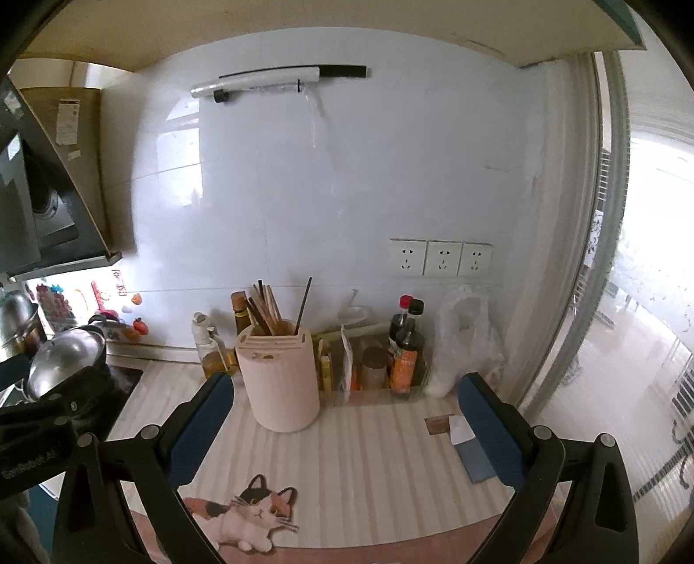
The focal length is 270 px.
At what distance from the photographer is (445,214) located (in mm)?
553

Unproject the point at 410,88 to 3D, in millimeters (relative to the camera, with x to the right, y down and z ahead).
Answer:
(127, -388, 428)

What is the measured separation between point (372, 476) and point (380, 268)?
1.426ft

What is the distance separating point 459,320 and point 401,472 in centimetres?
32.8

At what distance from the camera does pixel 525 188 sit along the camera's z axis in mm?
521

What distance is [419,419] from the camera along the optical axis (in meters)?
0.533

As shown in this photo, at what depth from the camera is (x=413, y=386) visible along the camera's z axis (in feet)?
1.872

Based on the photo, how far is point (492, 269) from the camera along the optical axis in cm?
61.7

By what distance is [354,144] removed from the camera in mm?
480

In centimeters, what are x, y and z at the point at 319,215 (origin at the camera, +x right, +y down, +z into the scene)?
(-5.6, -13.5, 54.0)

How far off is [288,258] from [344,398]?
0.337 metres

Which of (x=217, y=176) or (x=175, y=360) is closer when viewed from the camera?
(x=217, y=176)

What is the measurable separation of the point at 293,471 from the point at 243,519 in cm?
14.1

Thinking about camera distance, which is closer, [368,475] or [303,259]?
[368,475]

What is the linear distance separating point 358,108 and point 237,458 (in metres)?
0.725

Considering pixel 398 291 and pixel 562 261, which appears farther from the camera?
pixel 398 291

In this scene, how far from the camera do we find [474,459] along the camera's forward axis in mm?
431

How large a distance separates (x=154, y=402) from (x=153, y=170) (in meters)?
0.558

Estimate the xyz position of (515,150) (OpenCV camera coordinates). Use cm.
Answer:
(38.9, -31.0, 48.6)

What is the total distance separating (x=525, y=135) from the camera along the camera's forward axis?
466 mm

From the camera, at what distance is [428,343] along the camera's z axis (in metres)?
0.562
